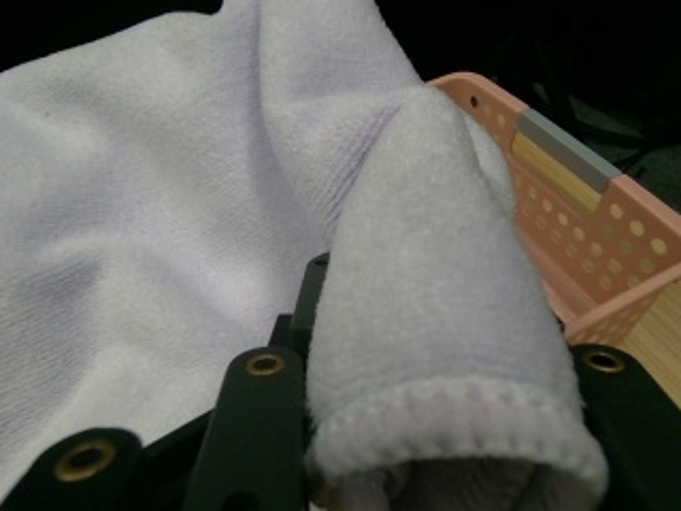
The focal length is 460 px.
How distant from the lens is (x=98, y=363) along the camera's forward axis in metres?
0.12

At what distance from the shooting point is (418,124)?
9.9 cm

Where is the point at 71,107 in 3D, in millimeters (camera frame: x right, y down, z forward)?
(-81, -45, 144)

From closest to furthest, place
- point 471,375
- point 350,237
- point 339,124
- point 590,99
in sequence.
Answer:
1. point 471,375
2. point 350,237
3. point 339,124
4. point 590,99

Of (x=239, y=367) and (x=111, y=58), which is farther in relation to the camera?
(x=111, y=58)

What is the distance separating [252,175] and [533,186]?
23.3cm

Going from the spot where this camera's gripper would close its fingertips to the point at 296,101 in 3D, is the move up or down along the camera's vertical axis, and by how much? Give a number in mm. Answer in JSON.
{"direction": "up", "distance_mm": 48}

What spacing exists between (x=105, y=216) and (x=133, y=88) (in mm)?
40

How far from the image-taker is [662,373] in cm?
25.9

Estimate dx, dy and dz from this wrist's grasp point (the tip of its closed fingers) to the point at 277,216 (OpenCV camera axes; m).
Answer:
(-0.033, -0.018, 0.027)

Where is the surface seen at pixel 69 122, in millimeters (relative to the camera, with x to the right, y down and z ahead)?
(-82, -40, 144)

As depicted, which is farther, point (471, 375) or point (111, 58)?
point (111, 58)

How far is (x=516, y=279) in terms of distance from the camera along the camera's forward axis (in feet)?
0.23

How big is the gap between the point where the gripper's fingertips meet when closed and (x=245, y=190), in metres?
0.06

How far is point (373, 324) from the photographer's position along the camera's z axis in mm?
68

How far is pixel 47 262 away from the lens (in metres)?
0.13

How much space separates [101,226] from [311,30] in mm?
85

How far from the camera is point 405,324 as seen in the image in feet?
0.21

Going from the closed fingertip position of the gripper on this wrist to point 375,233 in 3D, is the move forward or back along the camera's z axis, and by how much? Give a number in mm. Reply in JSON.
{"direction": "back", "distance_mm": 31}

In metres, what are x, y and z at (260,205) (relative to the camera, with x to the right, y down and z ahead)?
(-0.024, -0.015, 0.142)

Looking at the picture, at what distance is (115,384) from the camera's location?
0.12m

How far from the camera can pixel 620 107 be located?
4.673 ft

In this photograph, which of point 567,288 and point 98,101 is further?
point 567,288

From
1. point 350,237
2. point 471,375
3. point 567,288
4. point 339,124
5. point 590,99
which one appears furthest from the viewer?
point 590,99

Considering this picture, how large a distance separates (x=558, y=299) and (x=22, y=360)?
0.29 meters

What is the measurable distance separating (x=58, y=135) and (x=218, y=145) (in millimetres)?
46

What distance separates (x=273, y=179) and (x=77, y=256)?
0.06 m
